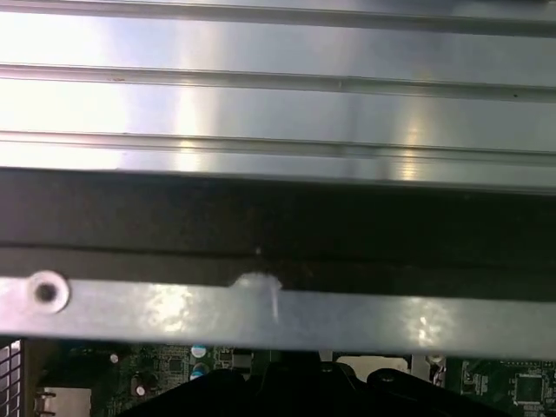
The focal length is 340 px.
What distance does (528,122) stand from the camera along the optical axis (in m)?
0.21

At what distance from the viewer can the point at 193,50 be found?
207 millimetres

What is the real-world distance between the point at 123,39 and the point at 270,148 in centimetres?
10.8

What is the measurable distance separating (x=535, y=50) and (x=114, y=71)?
10.21 inches

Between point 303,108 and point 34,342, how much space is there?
0.617ft

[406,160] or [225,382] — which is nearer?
[225,382]

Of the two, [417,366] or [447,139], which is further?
[447,139]

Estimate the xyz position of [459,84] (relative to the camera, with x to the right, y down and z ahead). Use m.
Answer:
(0.114, -0.080, 0.213)

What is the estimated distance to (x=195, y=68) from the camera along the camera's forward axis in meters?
0.21

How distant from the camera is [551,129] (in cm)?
21.5

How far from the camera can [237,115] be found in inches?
8.33

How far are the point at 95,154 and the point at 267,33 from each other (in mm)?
128

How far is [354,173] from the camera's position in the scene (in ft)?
0.71

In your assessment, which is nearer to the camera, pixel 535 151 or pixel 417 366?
pixel 417 366

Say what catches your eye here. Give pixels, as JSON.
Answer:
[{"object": "case rail", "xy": [347, 313]}]

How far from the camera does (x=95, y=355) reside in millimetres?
186

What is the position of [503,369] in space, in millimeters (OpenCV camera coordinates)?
(128, 89, 192)

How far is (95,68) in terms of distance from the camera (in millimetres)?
201
